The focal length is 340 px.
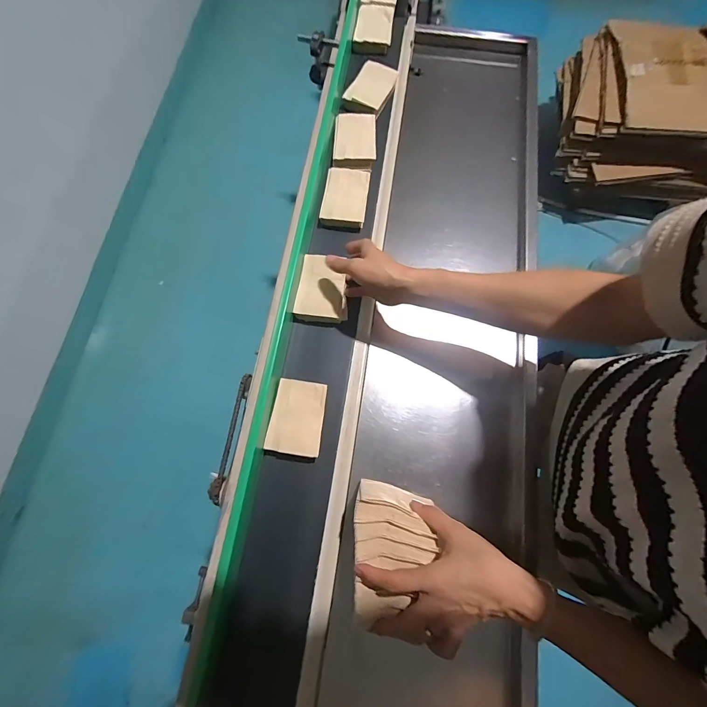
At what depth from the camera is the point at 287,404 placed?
1.540ft

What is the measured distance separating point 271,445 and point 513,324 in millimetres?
344

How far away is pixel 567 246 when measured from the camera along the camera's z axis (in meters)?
1.56

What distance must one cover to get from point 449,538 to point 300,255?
43.9 cm

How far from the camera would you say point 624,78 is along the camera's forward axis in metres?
1.16

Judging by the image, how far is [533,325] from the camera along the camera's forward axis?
1.247 feet

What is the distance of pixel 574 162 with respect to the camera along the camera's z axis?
1.32 m

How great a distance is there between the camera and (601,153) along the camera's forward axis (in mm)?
1264

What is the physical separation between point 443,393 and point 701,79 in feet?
5.15

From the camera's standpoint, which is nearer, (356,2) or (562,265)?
(356,2)

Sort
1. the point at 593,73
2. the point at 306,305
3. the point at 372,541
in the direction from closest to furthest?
1. the point at 372,541
2. the point at 306,305
3. the point at 593,73

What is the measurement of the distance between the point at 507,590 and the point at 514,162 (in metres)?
0.67

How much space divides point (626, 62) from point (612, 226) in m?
0.58

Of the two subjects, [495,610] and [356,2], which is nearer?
[495,610]

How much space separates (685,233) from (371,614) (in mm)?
442

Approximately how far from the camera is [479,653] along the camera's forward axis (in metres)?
0.52

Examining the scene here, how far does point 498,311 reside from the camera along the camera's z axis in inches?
15.39

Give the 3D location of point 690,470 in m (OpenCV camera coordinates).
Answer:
(0.215, 0.075, 0.215)

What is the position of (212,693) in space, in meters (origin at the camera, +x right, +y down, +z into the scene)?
(-0.164, 0.395, 0.391)

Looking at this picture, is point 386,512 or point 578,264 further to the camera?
point 578,264

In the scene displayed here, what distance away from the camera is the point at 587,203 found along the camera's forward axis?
1456 millimetres

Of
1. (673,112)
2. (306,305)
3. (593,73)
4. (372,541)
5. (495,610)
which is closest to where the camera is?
(495,610)

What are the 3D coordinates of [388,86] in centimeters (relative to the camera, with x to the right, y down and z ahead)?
(6.7, -50.8, 64.0)
